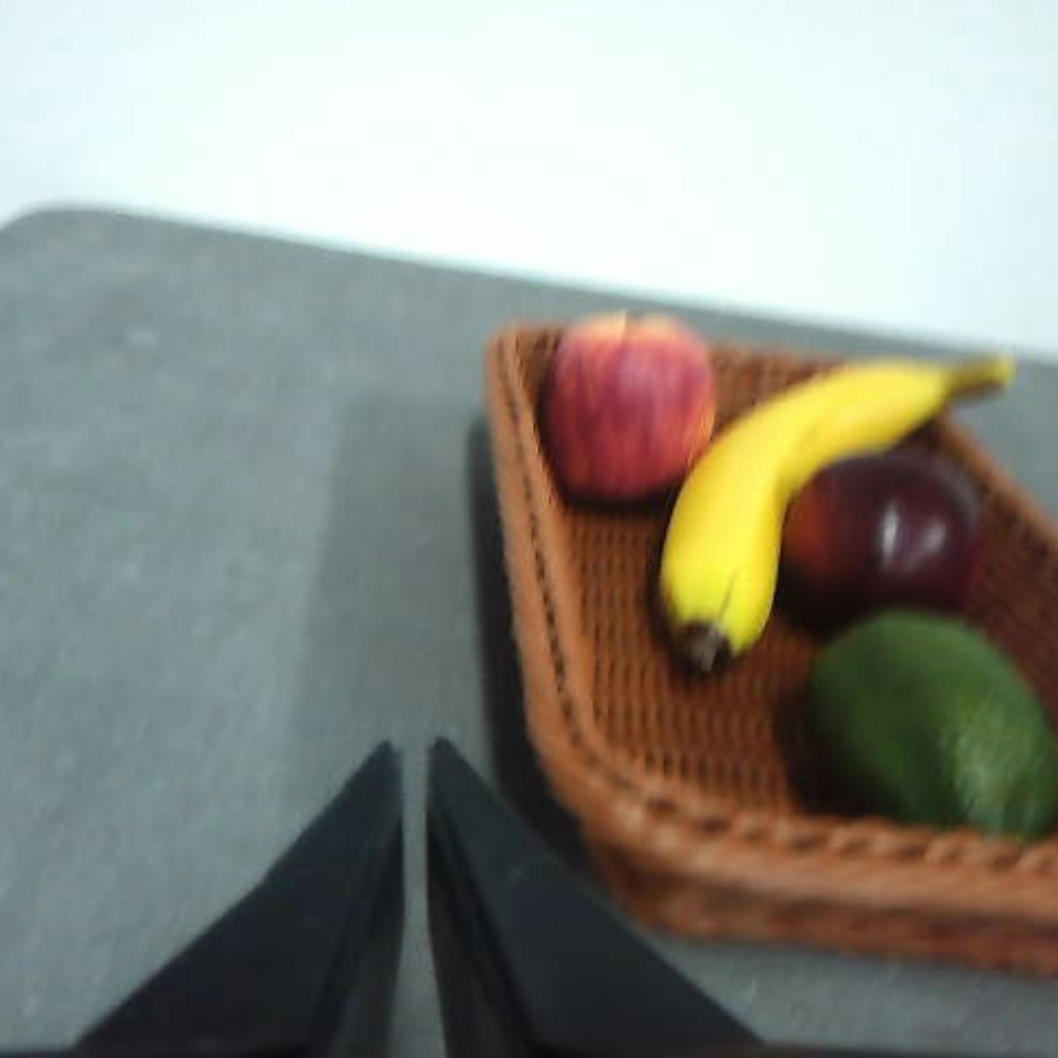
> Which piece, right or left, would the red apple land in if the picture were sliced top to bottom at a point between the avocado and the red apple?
left
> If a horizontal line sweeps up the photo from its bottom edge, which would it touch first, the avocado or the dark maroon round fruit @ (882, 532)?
the avocado
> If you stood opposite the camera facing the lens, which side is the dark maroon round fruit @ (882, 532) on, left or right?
left
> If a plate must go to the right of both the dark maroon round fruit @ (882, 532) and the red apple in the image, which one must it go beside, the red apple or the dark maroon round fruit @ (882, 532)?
the dark maroon round fruit
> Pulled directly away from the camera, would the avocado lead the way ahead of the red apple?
no
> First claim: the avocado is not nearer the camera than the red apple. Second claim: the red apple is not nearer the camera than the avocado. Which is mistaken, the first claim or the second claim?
the first claim
